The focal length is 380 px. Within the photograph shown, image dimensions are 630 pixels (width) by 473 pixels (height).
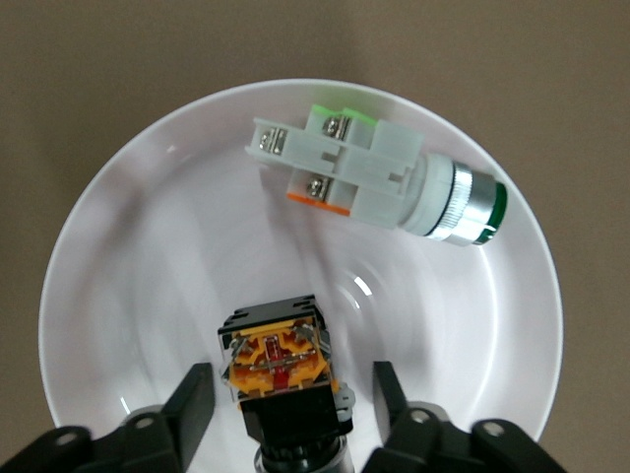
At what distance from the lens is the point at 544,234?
15.2cm

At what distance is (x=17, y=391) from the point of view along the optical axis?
0.494 ft

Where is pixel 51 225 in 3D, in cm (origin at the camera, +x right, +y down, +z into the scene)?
(-10.2, -0.5, 14.4)

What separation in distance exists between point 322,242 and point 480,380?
8.4 cm

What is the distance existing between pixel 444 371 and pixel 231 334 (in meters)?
0.085

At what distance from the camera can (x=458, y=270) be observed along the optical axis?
14.6 centimetres

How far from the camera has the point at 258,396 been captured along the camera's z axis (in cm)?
12.4

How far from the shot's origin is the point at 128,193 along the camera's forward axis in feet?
0.440

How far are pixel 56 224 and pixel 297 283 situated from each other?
0.095m

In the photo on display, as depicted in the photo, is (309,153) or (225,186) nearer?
(309,153)

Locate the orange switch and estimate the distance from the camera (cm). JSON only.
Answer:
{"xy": [280, 368], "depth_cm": 12.5}

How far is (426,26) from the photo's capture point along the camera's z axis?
0.142 meters

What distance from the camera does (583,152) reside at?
14.8 centimetres

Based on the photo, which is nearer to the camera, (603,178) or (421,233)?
(421,233)

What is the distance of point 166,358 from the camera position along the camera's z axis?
0.148 metres

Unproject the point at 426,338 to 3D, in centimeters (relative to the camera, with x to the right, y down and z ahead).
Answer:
(4.3, 4.0, 15.0)

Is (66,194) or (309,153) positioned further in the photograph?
(66,194)

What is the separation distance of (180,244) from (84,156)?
4.9 cm
